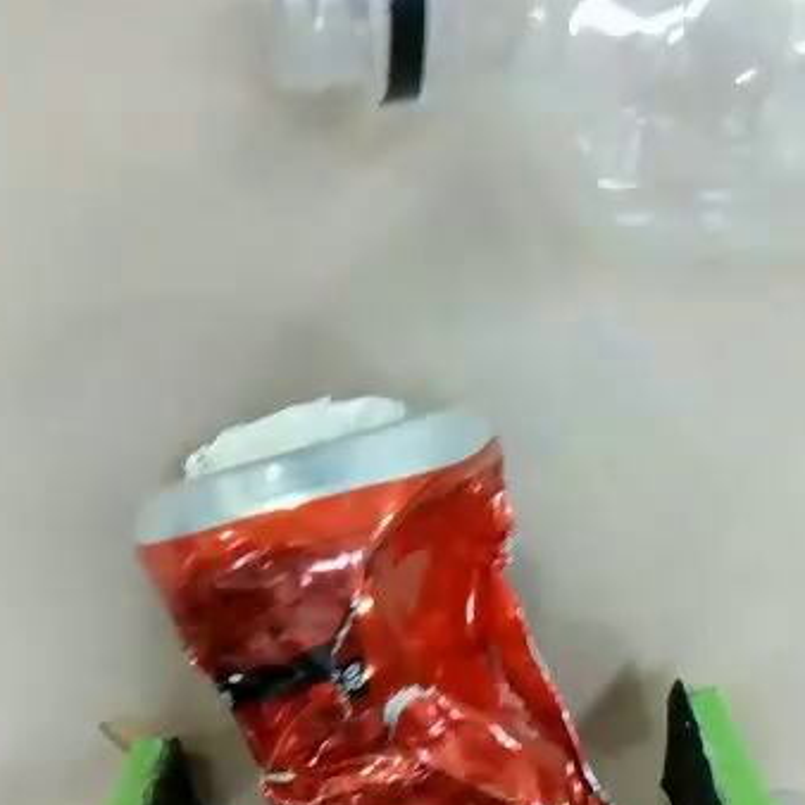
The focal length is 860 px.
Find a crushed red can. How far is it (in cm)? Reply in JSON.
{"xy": [327, 575], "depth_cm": 10.4}
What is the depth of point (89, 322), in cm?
13.8
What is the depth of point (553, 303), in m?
0.142
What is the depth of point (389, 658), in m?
0.108
